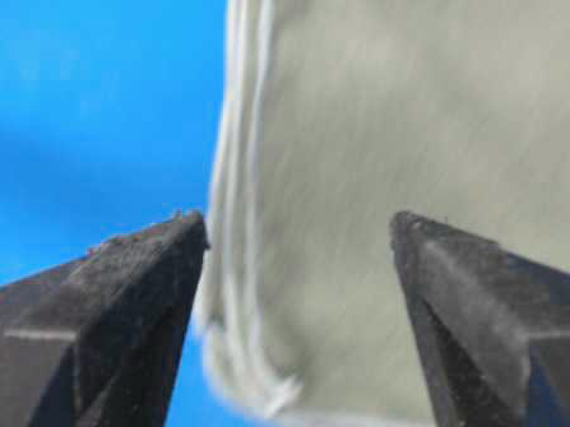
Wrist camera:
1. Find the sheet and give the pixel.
(356,144)
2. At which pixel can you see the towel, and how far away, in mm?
(458,131), 397 mm
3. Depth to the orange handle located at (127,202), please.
Not in this picture
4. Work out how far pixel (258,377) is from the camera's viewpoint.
Approximately 357 mm
